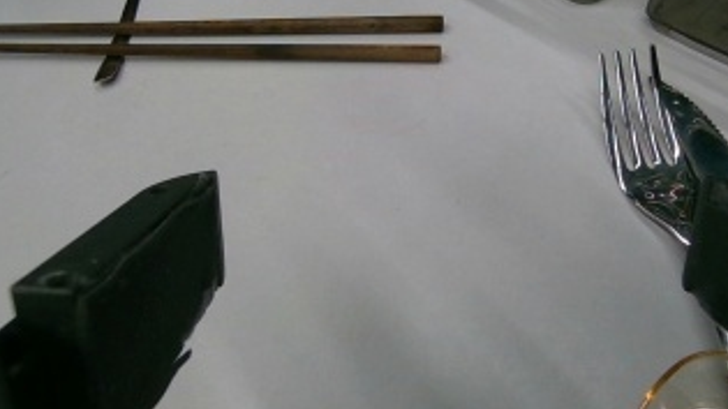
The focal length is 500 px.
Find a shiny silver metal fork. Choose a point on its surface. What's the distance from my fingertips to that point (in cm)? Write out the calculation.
Where the fingertips would meet: pixel (441, 181), depth ≈ 11.2 cm
Shiny silver metal fork: pixel (652, 169), depth ≈ 16.3 cm
Forward = object depth − fingertip depth = 16.3 − 11.2 = 5.1 cm
Right of the fingertips ≈ 7.3 cm
Down from the fingertips ≈ -0.1 cm
Straight-line distance = √(forward² + right² + down²) = √(5.1² + 7.3² + (-0.1)²) = 8.9 cm
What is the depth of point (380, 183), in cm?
17.7
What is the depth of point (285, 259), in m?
0.163
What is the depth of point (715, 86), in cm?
18.2
